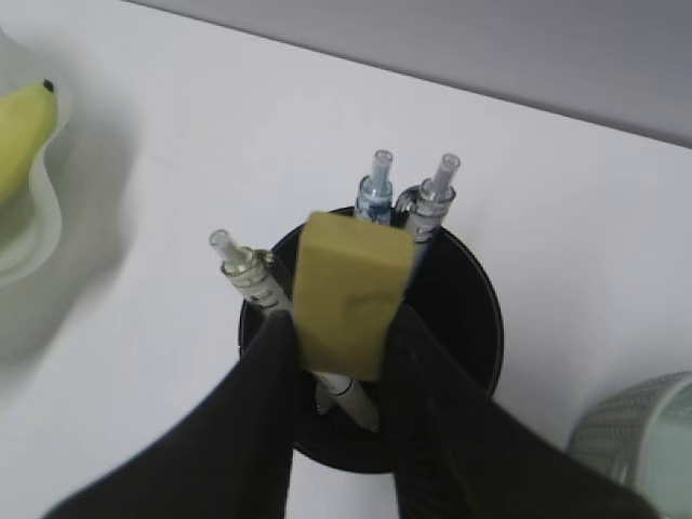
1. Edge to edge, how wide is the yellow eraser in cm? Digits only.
2.1
